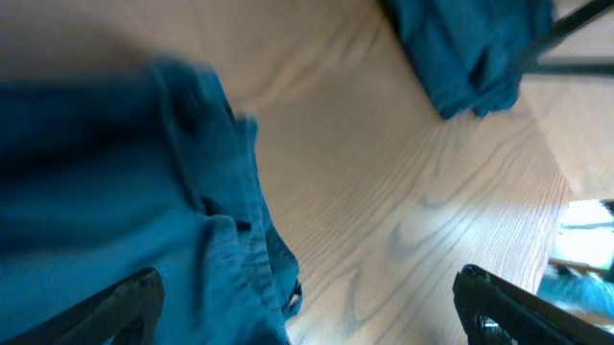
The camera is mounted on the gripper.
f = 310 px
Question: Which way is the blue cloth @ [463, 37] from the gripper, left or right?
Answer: For the blue cloth @ [463, 37], it's right.

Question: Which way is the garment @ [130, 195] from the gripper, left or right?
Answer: For the garment @ [130, 195], it's left.

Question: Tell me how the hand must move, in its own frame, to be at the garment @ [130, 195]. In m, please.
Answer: The TCP reaches the garment @ [130, 195] after a tool-frame translation of 0.108 meters left, 0.024 meters down and 0.092 meters forward.

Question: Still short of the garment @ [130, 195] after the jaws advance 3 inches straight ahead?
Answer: yes

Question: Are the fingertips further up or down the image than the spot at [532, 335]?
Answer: The fingertips are further up in the image.

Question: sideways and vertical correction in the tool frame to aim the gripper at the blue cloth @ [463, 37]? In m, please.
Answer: It's 0.204 meters right and 0.053 meters up in the gripper's frame.

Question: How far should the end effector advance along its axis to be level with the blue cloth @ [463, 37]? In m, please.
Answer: 0.377 meters or so.

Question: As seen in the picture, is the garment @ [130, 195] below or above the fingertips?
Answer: The garment @ [130, 195] appears above the fingertips in the picture.

